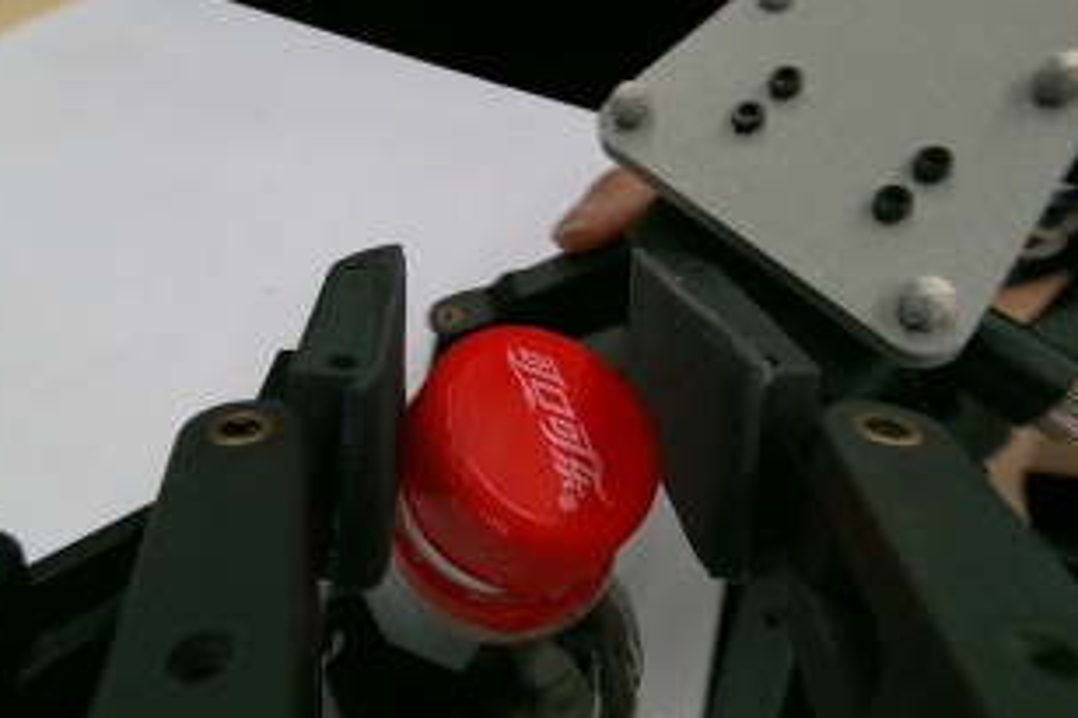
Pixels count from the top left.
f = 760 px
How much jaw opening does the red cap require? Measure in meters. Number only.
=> 0.029
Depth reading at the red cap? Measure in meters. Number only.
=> 0.087
